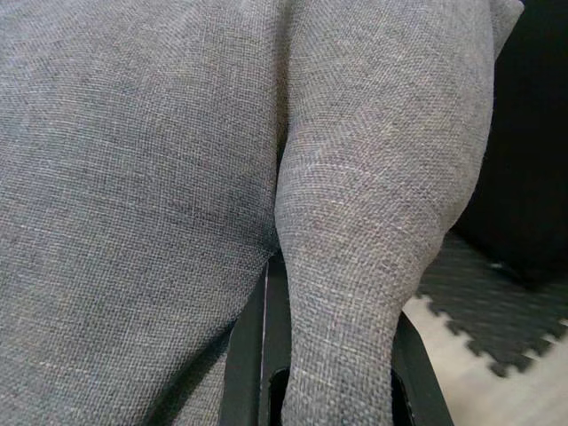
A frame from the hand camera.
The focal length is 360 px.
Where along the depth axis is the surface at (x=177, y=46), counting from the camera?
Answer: Maybe 9.6cm.
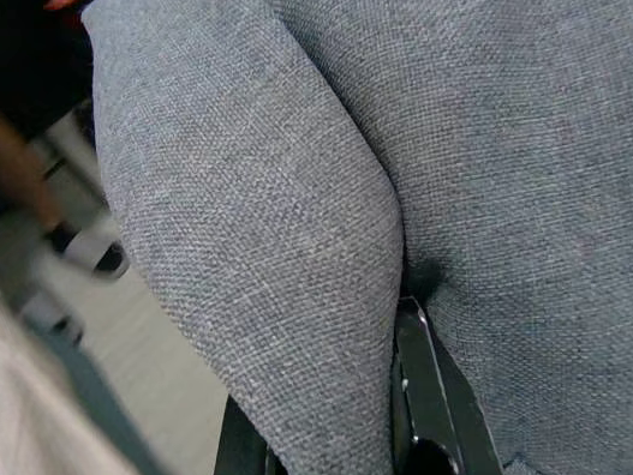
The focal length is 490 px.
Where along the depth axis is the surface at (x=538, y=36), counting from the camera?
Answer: Maybe 8.5cm.
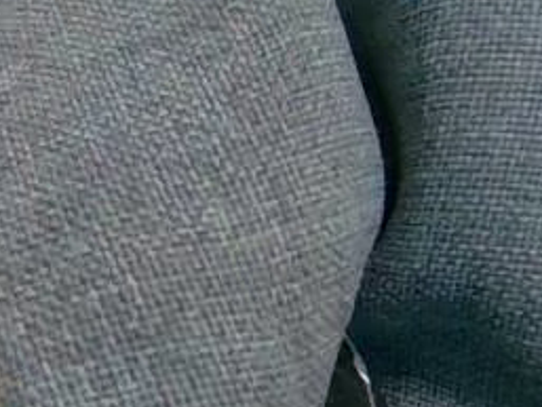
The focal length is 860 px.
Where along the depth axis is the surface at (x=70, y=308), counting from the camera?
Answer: Maybe 6.7cm.
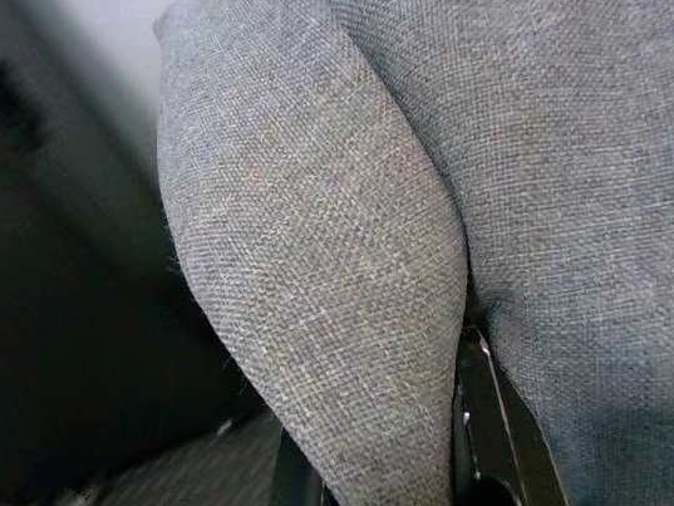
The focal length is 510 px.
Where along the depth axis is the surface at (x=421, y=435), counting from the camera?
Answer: Maybe 6.4cm.
